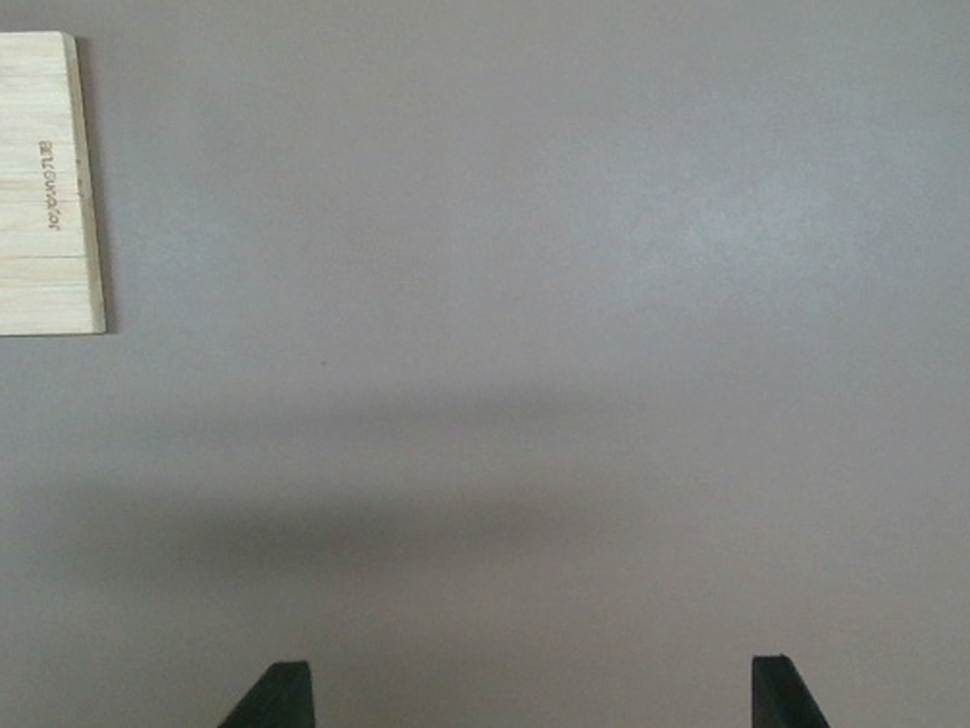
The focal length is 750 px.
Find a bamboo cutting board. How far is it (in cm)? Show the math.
Position in the image: (31, 245)
Edges: (35, 33), (35, 334)
Size in the image = 334 - 33 = 301 px
Physical size: about 23.7 cm
Depth = focal length * physical size / size in the image = 750 * 23.7 / 301 = 59.1 cm
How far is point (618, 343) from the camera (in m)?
0.613
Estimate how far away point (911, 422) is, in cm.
61.4
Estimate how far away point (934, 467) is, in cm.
61.9
